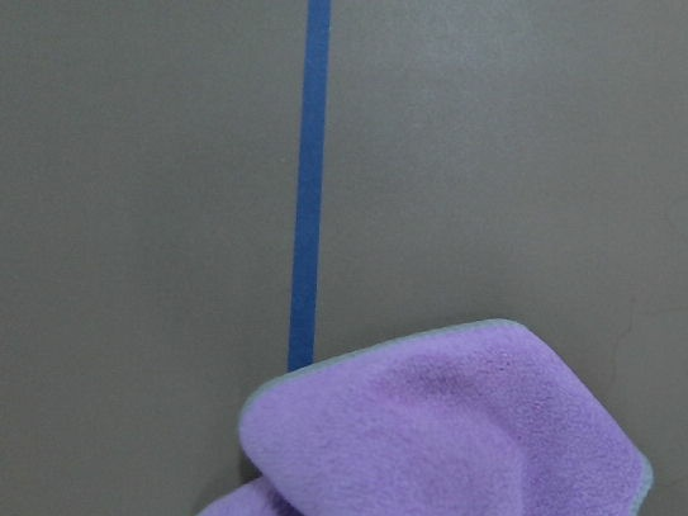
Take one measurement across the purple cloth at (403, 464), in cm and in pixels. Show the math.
True span ≈ 13.8 cm
Opposite edges: (256, 464), (646, 464)
Span in the image = 646 - 256 = 390 px
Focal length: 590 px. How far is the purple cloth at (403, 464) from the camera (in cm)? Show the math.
Depth = focal length · true span / span in the image = 590 · 13.8 / 390 = 20.9 cm
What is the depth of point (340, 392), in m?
0.199
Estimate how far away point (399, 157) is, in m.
0.248
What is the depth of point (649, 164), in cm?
25.5
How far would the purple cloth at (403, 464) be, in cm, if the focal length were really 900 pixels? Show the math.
Depth = focal length · true span / span in the image = 900 · 13.8 / 390 = 31.8 cm
